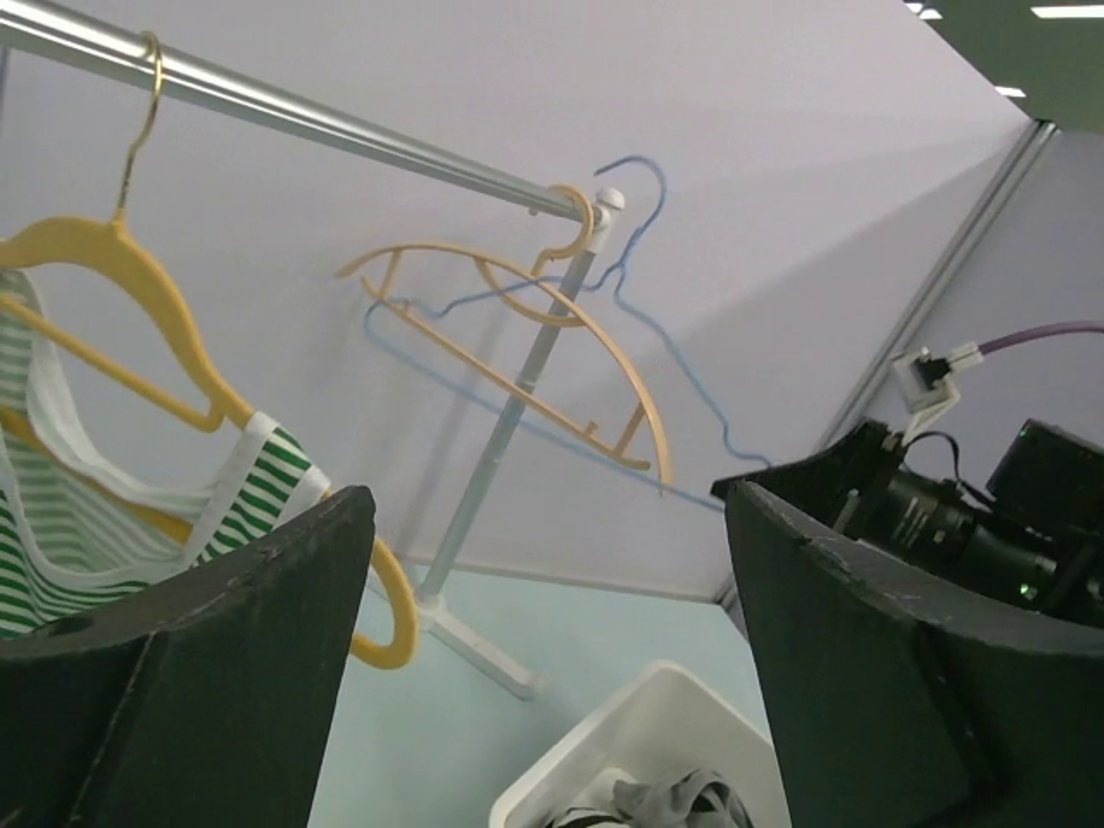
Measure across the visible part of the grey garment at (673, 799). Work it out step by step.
True size ≈ 12.5 cm
Endpoints: (614, 799), (739, 799)
Size in pixels = 739 - 614 = 125 px
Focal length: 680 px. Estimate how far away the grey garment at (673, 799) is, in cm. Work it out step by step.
Distance = focal length × true size / size in pixels = 680 × 12.5 / 125 = 68.0 cm
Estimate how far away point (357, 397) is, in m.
0.851
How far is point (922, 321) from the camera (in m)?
1.103
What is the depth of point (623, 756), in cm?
76.1
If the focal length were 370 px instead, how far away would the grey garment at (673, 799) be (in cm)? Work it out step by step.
Distance = focal length × true size / size in pixels = 370 × 12.5 / 125 = 37.0 cm
